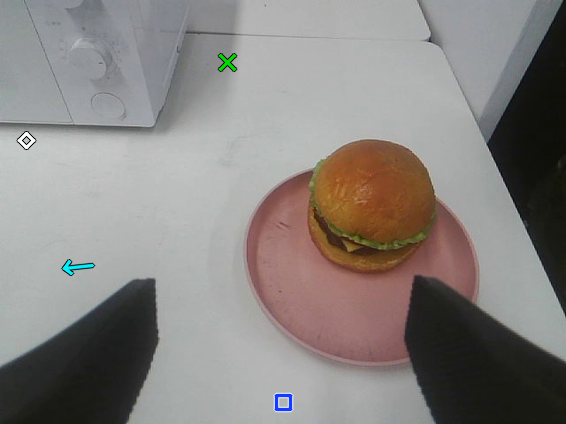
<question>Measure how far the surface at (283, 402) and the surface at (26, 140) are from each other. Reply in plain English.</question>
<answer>In the real scene, the surface at (283, 402) and the surface at (26, 140) are separated by 30.7 cm, point to point.</answer>
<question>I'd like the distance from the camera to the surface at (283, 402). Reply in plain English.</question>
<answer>Measured from the camera, the surface at (283, 402) is 29.5 cm away.</answer>
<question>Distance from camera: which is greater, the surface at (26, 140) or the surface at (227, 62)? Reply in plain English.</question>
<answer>Between the surface at (26, 140) and the surface at (227, 62), the more distant from the lens is the surface at (227, 62).</answer>
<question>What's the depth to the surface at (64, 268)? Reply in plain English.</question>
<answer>The image puts the surface at (64, 268) at a depth of 35.5 cm.</answer>
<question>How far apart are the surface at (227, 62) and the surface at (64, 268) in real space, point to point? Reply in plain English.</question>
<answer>The real-world distance between the surface at (227, 62) and the surface at (64, 268) is approximately 27.7 cm.</answer>
